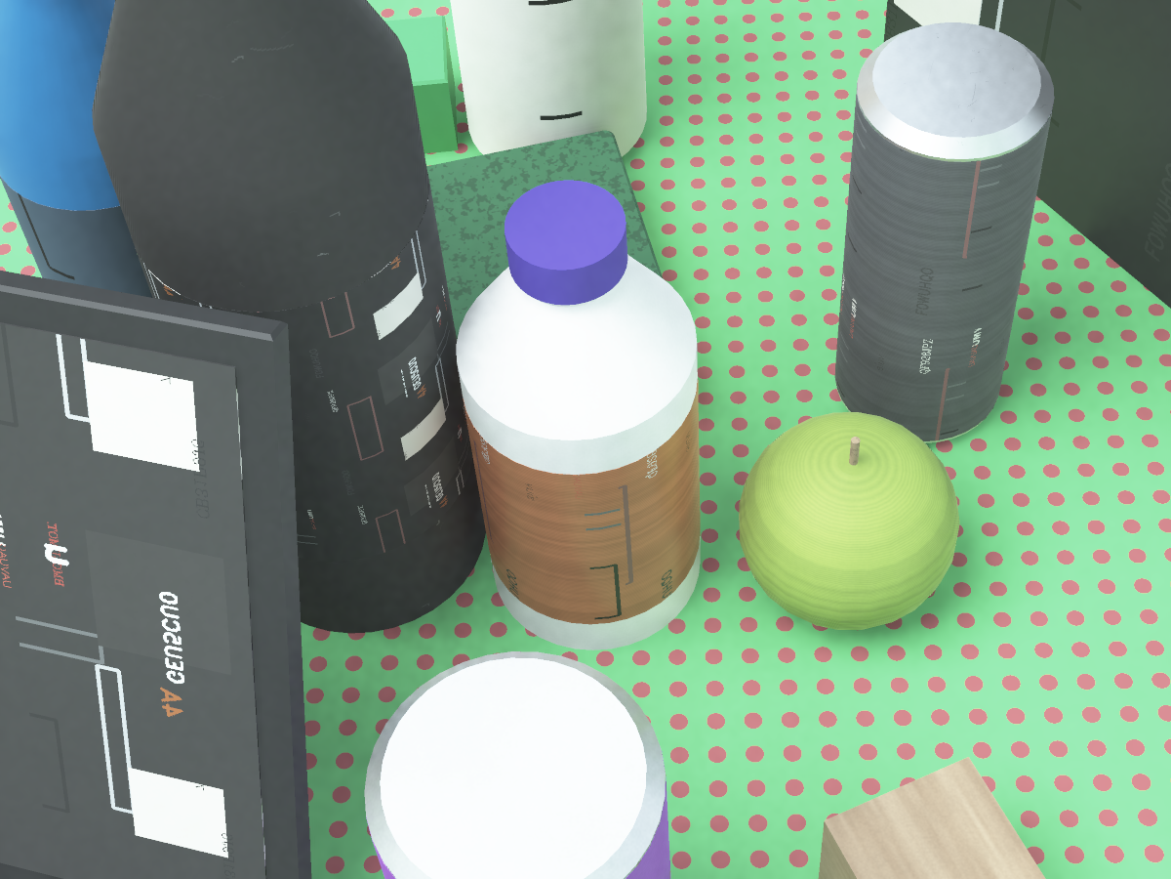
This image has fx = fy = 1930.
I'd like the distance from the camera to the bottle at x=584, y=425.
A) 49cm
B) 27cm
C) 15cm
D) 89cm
A) 49cm
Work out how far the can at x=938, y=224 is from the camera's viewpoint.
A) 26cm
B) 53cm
B) 53cm
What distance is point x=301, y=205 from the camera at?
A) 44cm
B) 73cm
A) 44cm
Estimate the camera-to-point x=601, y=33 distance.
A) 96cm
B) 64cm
B) 64cm
